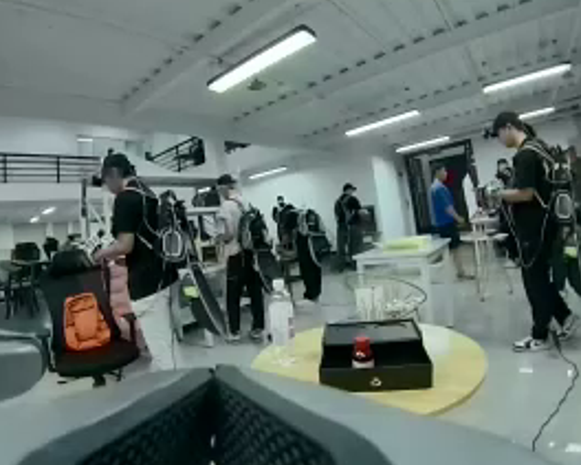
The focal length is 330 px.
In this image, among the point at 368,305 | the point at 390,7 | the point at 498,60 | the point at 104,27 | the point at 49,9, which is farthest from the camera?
the point at 498,60

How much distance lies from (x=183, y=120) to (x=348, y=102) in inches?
94.87

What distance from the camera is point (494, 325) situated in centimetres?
276.3

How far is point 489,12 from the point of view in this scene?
2.852m

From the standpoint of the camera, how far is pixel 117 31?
225.8 cm

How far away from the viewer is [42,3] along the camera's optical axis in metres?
1.639

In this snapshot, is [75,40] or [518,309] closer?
[75,40]

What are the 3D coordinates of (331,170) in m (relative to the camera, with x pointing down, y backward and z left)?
(-0.917, -4.982, -0.623)

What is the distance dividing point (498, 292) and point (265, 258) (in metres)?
2.722

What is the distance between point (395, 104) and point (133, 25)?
4119mm

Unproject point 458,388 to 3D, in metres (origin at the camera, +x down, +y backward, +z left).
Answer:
(0.319, -0.644, -0.353)

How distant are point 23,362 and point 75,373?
1959mm

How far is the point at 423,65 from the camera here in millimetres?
3958

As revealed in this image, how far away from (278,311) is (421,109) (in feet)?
16.448

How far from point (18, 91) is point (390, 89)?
4883mm

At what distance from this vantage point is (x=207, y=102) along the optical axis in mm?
4123

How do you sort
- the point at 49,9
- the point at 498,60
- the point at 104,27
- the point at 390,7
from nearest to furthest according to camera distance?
1. the point at 49,9
2. the point at 104,27
3. the point at 390,7
4. the point at 498,60

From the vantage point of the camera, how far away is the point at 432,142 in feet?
16.850

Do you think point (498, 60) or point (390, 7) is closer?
point (390, 7)

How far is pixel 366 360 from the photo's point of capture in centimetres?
72.0

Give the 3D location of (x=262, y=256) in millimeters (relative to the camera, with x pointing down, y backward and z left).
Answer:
(222, -3006, 245)

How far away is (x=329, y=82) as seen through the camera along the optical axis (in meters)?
4.101

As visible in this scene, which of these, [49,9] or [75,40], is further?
[75,40]
